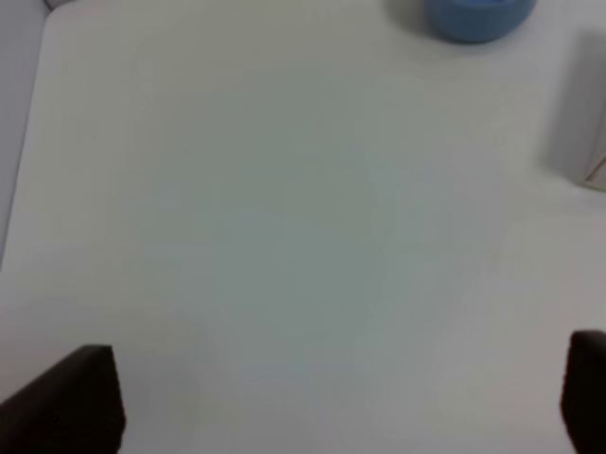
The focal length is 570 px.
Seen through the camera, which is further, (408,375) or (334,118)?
(334,118)

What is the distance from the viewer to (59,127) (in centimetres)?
60.2

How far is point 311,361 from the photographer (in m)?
0.441

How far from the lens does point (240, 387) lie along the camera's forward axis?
44.2 cm

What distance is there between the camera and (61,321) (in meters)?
0.497

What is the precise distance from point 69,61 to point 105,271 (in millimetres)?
273

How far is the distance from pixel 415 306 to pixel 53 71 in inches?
18.64

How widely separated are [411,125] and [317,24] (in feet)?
0.535

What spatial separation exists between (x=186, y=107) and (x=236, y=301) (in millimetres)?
221

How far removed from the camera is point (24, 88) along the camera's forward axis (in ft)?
2.024

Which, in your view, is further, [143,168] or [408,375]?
[143,168]

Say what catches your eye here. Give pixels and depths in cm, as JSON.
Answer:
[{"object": "blue bowl", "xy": [476, 17], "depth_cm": 50.3}]

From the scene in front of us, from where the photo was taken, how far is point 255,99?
22.48 inches

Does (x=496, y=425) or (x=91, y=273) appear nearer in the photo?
(x=496, y=425)

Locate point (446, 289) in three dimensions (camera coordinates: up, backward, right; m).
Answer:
(-0.051, -0.448, 0.112)

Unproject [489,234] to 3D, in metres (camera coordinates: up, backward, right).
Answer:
(-0.008, -0.463, 0.149)

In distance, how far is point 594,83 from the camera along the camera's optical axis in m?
0.508

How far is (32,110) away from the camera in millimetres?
621
